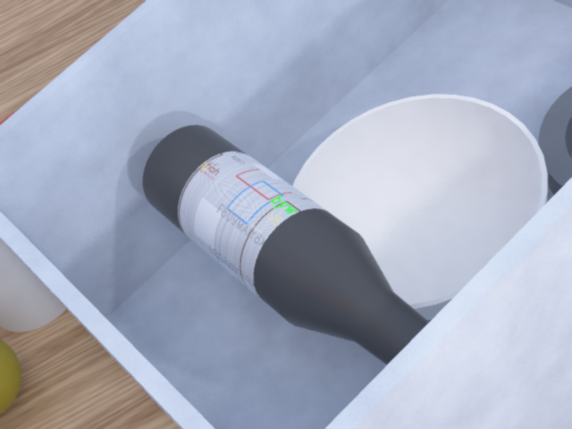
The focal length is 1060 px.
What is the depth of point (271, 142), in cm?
73.6
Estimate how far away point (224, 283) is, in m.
0.70
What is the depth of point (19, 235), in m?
0.54
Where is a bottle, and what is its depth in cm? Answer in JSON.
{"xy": [277, 241], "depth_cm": 54.8}
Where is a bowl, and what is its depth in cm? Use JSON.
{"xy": [430, 189], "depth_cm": 67.7}
